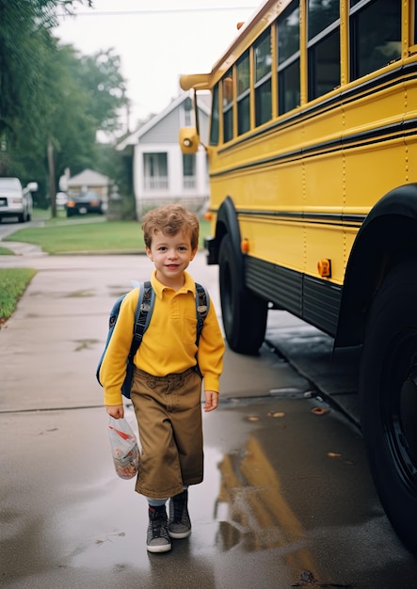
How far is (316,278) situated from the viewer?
4012 mm

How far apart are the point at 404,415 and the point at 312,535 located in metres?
0.65

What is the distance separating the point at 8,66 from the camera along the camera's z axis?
5398mm

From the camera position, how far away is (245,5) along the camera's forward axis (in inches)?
222

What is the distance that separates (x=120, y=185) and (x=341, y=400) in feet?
92.9

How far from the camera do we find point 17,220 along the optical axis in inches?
250

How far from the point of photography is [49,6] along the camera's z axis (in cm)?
526

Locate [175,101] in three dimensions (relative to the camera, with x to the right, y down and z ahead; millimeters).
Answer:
(-1457, -8556, 33375)

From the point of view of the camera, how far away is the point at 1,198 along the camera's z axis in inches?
233

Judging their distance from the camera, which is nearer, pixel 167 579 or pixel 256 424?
pixel 167 579

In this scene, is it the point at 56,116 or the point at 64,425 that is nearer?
the point at 64,425

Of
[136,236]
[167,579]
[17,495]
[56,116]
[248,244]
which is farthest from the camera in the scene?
[136,236]

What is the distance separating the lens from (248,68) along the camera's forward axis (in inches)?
224

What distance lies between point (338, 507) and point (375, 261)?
110 cm

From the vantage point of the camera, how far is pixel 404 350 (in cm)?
290

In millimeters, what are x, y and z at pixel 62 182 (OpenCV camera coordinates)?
(-1603, -1236, 8289)

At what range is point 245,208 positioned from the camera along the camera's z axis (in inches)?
231

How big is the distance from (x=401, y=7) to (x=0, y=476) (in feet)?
9.24

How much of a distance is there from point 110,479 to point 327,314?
1.36 metres

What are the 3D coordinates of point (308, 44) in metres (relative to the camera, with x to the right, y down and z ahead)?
(0.55, -1.37, 4.14)

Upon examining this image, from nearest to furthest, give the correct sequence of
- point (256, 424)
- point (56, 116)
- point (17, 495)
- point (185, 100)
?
1. point (17, 495)
2. point (256, 424)
3. point (56, 116)
4. point (185, 100)

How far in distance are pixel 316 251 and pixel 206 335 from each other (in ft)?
3.91

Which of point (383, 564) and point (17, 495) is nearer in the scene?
point (383, 564)
